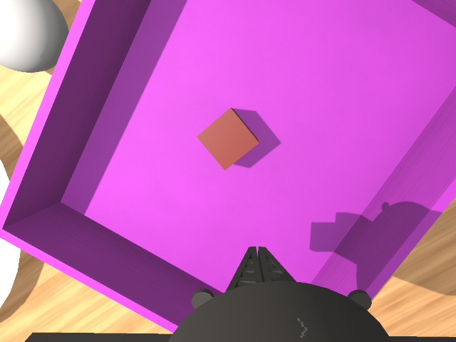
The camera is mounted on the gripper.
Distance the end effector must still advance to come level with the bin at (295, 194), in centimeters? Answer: The along-axis distance from the fingertips to the bin at (295, 194) works out to 10.0 cm.
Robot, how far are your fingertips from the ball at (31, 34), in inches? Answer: The separation between the fingertips and the ball at (31, 34) measures 7.3 in.
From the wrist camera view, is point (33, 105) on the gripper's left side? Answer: yes
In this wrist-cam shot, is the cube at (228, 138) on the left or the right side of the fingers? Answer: In the photo, the cube at (228, 138) is found to the left of the gripper.
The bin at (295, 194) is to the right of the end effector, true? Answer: yes
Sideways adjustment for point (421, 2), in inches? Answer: Seen from the wrist camera, point (421, 2) is offset from the fingertips by 4.5 in to the right.
